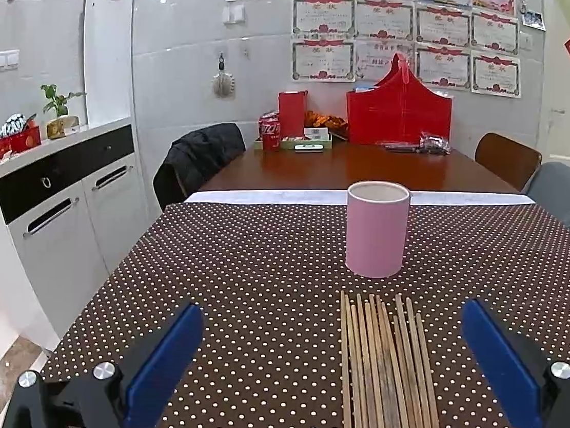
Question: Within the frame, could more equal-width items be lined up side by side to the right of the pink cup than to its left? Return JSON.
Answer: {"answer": "no"}

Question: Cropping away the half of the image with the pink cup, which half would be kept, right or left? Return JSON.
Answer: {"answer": "left"}

